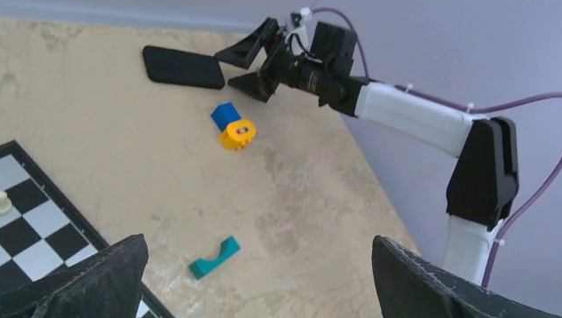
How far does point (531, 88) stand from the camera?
2.277 feet

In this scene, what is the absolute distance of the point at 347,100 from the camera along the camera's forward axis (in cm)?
59.9

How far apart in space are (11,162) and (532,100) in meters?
0.82

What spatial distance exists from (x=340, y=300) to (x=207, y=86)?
18.09 inches

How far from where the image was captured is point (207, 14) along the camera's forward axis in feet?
2.69

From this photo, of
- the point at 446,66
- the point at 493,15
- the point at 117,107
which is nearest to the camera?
the point at 117,107

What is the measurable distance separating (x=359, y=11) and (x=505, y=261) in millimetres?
634

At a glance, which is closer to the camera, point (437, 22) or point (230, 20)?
point (437, 22)

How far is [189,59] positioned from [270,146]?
0.22 metres

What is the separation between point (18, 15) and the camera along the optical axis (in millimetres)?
579

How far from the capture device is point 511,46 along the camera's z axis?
0.71 metres

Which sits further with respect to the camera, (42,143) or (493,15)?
(493,15)

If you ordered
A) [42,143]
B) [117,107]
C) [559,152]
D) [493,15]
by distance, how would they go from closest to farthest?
[42,143], [117,107], [559,152], [493,15]

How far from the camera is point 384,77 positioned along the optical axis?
0.89 metres

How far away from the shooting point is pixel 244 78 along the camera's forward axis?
76.0 centimetres

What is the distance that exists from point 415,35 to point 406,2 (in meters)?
0.07

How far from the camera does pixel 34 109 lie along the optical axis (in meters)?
0.52

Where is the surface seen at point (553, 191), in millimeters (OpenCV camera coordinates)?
(499, 60, 691)

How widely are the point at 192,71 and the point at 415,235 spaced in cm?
61.1

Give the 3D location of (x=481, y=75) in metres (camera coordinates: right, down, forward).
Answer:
(0.390, -0.160, 0.748)

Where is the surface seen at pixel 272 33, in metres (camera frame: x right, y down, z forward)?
(-0.016, -0.217, 0.673)

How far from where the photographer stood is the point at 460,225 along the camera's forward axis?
498 millimetres

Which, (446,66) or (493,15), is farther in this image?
(446,66)
